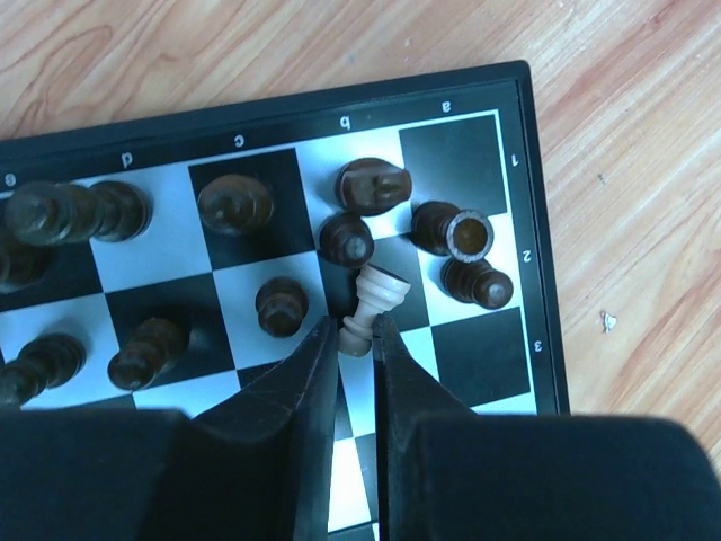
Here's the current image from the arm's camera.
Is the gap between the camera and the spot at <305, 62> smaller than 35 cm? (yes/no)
yes
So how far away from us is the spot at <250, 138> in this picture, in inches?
I'd estimate 5.6 in.
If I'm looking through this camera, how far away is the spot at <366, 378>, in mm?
158 mm, roughly.
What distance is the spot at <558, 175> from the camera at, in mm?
173 mm.
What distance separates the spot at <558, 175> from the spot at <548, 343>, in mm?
Roughly 61 mm.
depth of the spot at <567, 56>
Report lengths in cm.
16.7 cm, roughly.
